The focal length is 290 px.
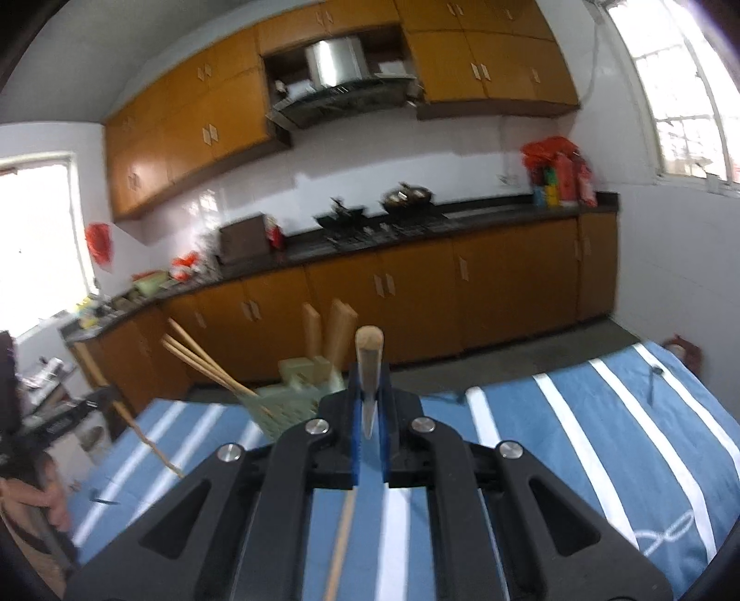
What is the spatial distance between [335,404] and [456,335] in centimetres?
152.8

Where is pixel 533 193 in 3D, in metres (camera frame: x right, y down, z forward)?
(1.146, -0.747, 1.629)

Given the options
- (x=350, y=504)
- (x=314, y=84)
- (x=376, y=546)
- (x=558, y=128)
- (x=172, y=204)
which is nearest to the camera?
(x=376, y=546)

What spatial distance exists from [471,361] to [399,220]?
0.920 meters

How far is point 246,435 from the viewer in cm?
44.2

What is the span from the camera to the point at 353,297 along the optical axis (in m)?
1.484

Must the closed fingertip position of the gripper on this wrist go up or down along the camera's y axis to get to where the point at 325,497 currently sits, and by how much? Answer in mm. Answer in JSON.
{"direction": "down", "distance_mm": 222}

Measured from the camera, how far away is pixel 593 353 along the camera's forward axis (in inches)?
49.09

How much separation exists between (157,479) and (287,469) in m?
0.526

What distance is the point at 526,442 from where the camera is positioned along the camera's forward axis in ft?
1.039

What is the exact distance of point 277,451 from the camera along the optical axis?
0.062 m

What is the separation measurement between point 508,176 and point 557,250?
731 millimetres

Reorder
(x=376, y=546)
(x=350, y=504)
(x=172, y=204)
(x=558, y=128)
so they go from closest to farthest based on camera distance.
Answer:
(x=376, y=546)
(x=350, y=504)
(x=558, y=128)
(x=172, y=204)

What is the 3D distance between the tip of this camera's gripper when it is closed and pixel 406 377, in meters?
1.498

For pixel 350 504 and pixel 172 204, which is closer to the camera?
pixel 350 504

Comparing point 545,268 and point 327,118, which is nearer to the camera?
point 545,268

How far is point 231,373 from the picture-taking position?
1717mm

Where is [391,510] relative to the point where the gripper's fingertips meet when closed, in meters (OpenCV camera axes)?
(0.026, 0.216, 0.147)

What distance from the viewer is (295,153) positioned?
1764 mm

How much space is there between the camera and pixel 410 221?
62.96 inches

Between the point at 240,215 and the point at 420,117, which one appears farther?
the point at 240,215

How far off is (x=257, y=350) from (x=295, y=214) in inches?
38.33

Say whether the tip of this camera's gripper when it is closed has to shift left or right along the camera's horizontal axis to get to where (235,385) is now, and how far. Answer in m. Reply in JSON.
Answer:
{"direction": "left", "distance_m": 0.168}

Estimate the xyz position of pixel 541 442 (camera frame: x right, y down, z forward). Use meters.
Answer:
(0.241, 0.197, 0.306)

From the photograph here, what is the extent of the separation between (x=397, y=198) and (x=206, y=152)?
1.268 meters

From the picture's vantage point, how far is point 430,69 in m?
1.207

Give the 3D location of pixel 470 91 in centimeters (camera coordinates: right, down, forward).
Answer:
(58.9, -122.0, 123.6)
